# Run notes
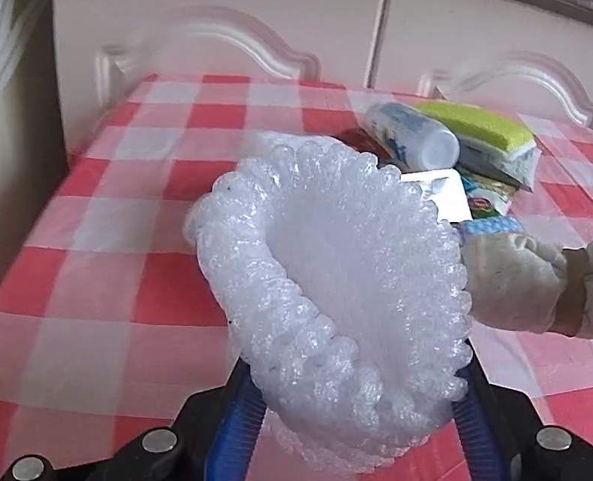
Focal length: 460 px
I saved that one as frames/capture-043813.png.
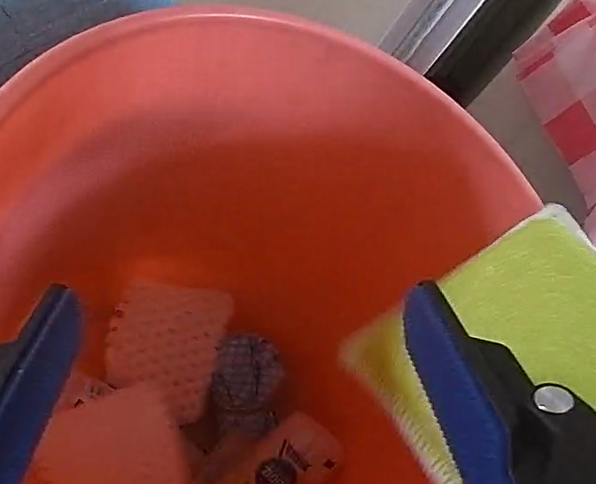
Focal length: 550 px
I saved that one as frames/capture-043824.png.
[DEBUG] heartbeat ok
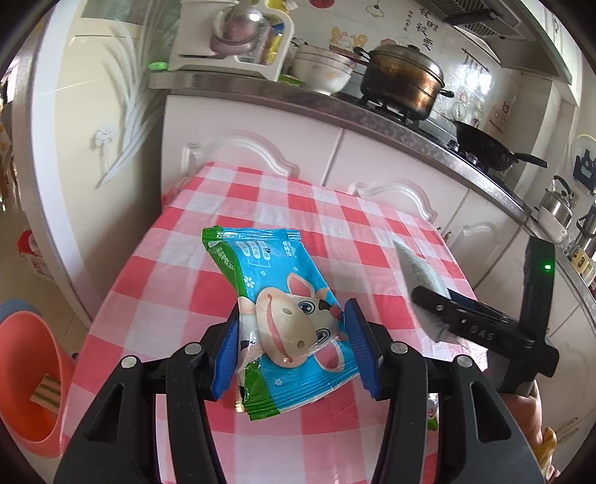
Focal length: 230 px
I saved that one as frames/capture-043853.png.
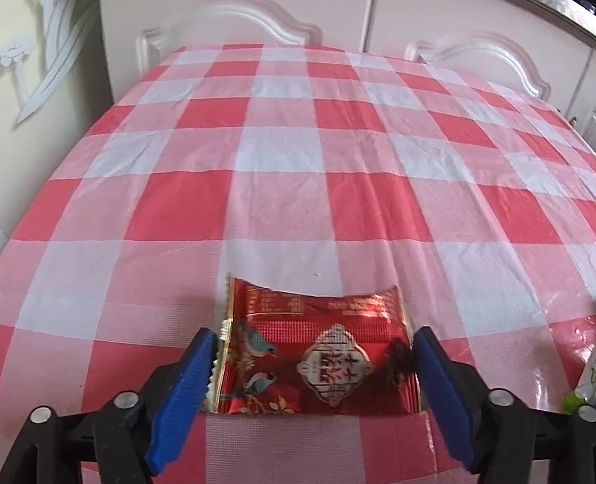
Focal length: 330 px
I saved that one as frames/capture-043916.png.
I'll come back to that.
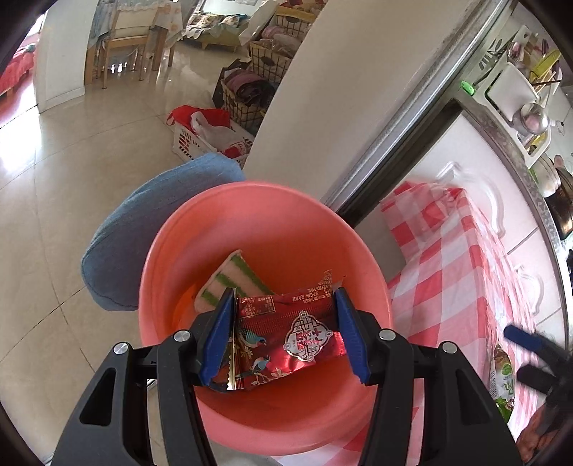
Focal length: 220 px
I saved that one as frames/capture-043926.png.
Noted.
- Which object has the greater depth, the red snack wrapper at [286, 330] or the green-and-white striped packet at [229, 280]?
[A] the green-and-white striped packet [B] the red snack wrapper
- A
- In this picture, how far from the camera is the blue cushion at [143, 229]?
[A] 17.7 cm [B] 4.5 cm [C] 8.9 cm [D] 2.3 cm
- A
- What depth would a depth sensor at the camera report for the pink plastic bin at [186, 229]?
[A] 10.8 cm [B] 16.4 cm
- B
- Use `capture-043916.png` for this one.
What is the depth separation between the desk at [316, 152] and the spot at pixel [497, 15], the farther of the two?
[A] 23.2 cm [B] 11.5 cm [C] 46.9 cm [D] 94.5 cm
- B
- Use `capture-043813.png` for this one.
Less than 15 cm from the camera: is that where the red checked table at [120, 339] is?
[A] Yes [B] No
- B
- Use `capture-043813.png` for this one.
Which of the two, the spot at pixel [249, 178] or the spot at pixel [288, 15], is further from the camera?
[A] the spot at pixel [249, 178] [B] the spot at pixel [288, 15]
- B
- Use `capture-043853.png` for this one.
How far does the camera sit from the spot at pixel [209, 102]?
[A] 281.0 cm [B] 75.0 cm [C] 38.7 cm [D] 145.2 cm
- C
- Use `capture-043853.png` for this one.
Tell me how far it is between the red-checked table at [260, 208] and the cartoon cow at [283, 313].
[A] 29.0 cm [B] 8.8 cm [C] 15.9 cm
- A
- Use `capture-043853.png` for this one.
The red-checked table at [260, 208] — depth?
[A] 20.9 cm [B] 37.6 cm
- B
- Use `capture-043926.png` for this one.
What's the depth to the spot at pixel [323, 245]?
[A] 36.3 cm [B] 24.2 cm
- B
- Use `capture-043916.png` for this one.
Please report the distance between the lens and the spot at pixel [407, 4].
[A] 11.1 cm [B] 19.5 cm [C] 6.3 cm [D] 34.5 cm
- D
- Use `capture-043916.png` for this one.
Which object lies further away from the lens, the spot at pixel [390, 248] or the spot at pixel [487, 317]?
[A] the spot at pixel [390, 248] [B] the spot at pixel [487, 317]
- A
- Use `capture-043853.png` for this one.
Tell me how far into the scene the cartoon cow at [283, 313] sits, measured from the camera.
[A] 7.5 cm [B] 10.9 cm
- B
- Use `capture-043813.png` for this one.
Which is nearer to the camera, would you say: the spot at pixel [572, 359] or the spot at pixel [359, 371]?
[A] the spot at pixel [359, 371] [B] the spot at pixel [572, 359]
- A
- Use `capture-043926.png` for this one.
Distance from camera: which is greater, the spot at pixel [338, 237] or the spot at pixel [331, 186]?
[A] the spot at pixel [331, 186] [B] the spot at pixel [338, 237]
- A
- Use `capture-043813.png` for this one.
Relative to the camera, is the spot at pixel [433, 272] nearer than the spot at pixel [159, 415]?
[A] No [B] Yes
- B
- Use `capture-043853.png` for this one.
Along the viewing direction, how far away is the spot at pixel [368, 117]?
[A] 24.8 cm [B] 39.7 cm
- B
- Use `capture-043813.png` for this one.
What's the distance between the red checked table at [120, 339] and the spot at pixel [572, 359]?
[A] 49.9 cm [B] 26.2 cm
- B
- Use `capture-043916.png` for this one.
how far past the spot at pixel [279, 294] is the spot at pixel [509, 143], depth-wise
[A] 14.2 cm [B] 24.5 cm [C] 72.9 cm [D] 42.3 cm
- A
